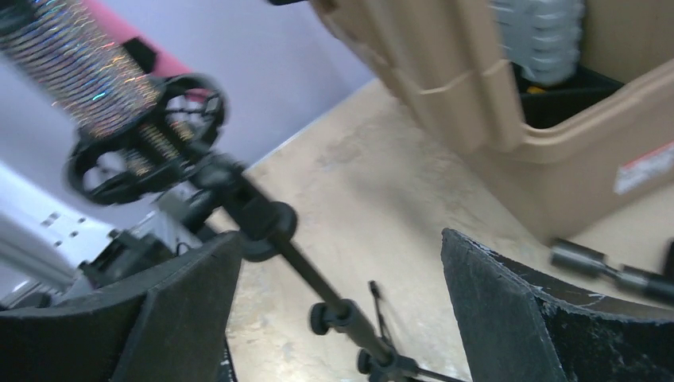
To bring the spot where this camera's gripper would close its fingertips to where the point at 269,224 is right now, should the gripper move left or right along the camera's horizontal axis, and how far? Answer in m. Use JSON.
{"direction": "left", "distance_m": 0.032}

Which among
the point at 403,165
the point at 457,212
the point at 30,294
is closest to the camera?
the point at 457,212

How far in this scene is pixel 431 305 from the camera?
37.0cm

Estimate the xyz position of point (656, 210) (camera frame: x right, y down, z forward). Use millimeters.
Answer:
(307, 14, 334)

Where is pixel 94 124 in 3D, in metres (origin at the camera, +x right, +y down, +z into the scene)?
(-0.114, -0.033, 0.157)

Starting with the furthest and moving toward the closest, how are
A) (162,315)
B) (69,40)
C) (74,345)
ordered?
(69,40), (162,315), (74,345)

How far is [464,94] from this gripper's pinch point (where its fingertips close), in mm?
119

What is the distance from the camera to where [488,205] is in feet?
1.373

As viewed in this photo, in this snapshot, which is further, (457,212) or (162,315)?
(457,212)

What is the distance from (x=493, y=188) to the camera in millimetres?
402

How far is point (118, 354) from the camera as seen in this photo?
0.066 meters

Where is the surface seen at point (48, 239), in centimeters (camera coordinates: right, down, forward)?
(-34.2, 5.1, 39.5)

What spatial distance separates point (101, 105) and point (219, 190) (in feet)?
0.226

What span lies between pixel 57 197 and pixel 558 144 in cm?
80.5

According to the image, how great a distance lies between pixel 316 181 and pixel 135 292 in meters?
0.517

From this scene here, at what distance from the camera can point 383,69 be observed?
10.43 inches

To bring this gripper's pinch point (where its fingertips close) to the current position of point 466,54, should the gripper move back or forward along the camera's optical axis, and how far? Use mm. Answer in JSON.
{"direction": "forward", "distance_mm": 30}

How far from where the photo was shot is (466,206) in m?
0.432

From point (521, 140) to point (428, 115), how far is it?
2.37 inches

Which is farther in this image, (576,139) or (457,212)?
(457,212)

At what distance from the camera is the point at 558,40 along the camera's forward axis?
1.322ft

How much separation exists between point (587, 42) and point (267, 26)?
1.731 ft

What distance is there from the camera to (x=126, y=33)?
0.346m

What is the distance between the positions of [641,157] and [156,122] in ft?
1.210

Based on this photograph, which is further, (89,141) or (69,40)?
(89,141)

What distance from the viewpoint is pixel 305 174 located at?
62.0cm

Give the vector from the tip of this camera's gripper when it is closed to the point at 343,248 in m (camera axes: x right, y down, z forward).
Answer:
(0.002, 0.046, 0.324)
